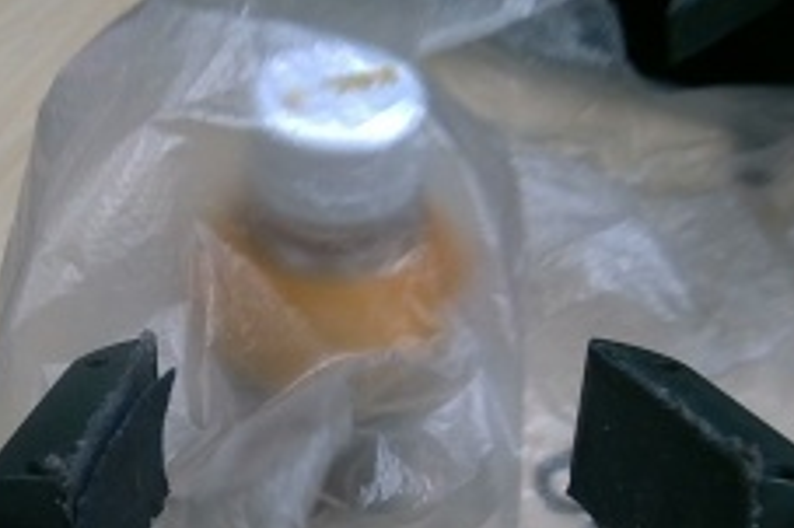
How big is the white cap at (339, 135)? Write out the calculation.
True size ≈ 3.2 cm
Edge pixels: (339, 43), (339, 229)
Size in the image = 229 − 43 = 186 px
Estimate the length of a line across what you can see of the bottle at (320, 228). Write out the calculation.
True size ≈ 5.2 cm
Edge pixels: (279, 58), (351, 350)
Size in the image = √((351 − 279)² + (350 − 58)²) = 301 px
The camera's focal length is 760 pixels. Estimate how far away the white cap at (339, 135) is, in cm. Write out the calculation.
Depth = focal length × true size ÷ size in the image = 760 × 3.2 ÷ 186 = 13.1 cm
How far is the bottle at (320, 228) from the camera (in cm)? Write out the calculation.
Depth = focal length × true size ÷ size in the image = 760 × 5.2 ÷ 301 = 13.1 cm
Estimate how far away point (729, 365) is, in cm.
29.3
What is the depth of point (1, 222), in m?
0.342
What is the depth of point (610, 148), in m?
0.360
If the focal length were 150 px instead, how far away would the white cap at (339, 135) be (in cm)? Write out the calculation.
Depth = focal length × true size ÷ size in the image = 150 × 3.2 ÷ 186 = 2.6 cm
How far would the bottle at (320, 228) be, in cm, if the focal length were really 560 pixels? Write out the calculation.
Depth = focal length × true size ÷ size in the image = 560 × 5.2 ÷ 301 = 9.7 cm
